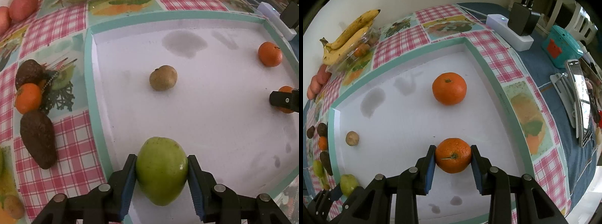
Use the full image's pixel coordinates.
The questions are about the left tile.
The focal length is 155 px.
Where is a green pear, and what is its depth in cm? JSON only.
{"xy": [162, 171], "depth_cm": 9.4}
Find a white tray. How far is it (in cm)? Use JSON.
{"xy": [220, 122], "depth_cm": 14.9}
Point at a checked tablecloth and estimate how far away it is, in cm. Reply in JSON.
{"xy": [66, 23], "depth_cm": 17.7}
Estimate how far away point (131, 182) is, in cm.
9.2
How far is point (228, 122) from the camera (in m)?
0.150
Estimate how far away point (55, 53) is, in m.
0.160
